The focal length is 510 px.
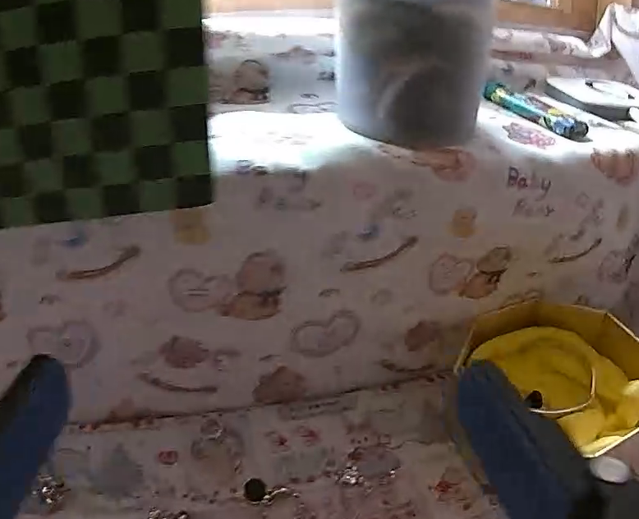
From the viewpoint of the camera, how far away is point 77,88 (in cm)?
14.2

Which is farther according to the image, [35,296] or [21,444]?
[35,296]

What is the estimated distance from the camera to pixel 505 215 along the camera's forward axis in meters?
0.251

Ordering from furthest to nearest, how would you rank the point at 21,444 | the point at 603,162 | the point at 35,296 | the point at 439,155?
1. the point at 603,162
2. the point at 439,155
3. the point at 35,296
4. the point at 21,444

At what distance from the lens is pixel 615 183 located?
0.266 meters

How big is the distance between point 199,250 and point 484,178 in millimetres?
139

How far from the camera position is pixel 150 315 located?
0.228 m

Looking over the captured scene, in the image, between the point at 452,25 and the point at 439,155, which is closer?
the point at 452,25

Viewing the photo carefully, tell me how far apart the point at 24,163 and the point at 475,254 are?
8.68 inches

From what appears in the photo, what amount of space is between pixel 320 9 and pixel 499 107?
13.9cm

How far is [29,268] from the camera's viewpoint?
0.195 m

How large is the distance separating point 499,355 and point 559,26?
0.975ft

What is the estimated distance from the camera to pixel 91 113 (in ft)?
0.487

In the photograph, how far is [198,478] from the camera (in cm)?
23.7

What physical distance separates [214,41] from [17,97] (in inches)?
6.26

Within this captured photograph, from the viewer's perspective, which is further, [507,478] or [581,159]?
[581,159]

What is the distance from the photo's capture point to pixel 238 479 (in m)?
0.239

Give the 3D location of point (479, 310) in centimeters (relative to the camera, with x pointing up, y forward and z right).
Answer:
(-3.2, 29.3, 9.7)

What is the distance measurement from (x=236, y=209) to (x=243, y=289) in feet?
0.136

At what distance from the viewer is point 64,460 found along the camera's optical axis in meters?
0.230

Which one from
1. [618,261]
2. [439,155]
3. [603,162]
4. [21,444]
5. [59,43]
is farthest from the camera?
[618,261]

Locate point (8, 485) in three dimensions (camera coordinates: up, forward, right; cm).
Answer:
(-4.2, 7.1, -5.3)

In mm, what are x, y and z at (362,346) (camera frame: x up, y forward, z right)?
(-49, 279, 24)
